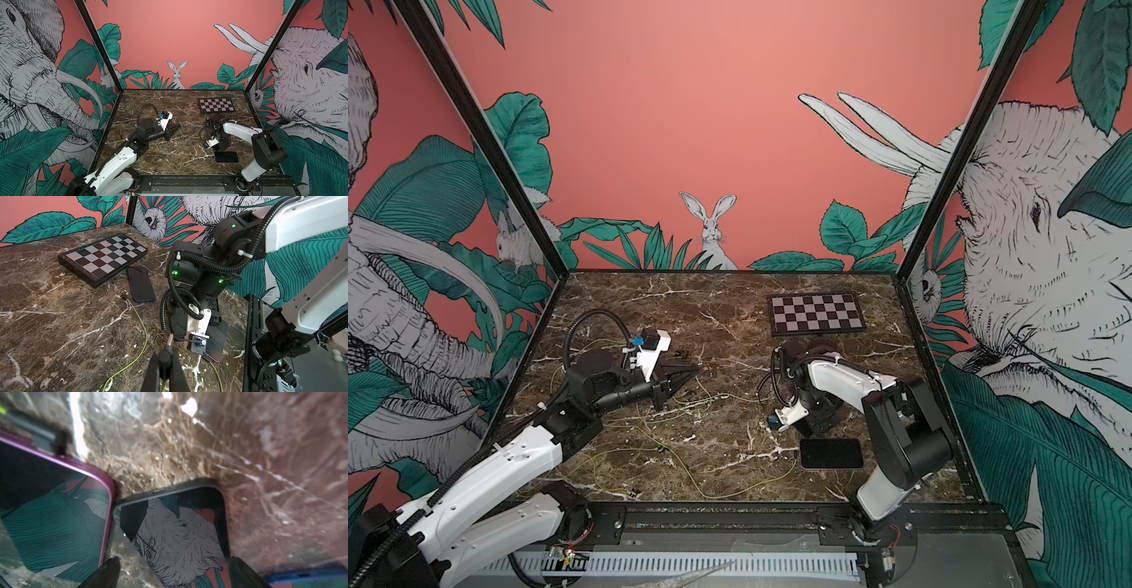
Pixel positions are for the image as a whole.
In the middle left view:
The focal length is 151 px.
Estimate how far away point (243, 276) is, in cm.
69.3
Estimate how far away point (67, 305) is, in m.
0.360
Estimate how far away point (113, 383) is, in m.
0.280
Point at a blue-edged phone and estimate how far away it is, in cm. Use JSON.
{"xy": [141, 283], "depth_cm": 49.8}
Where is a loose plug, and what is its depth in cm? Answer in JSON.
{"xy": [125, 295], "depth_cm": 43.7}
